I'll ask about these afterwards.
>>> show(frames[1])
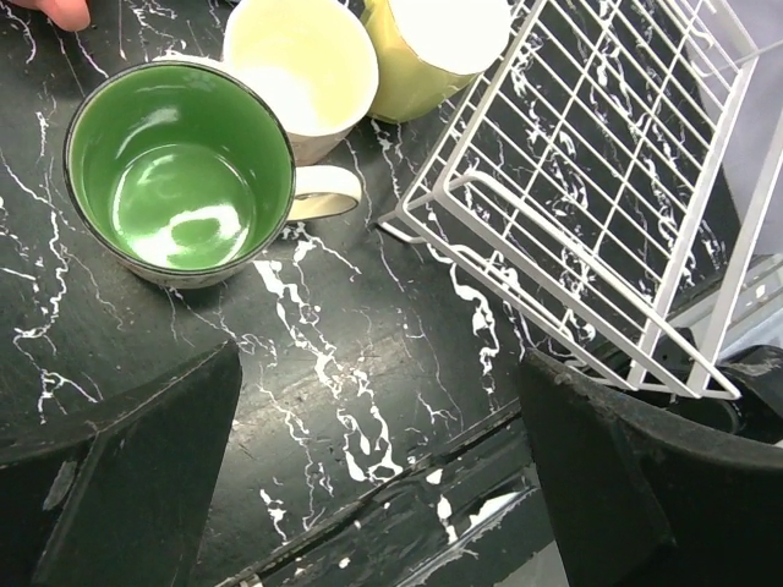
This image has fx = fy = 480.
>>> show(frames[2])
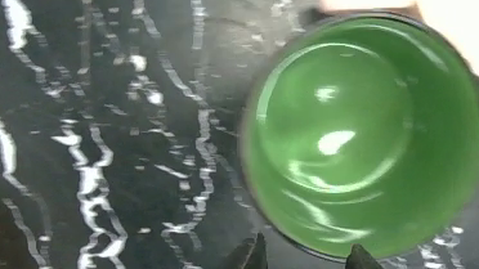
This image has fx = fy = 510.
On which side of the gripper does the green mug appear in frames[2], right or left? right
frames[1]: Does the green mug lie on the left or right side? left
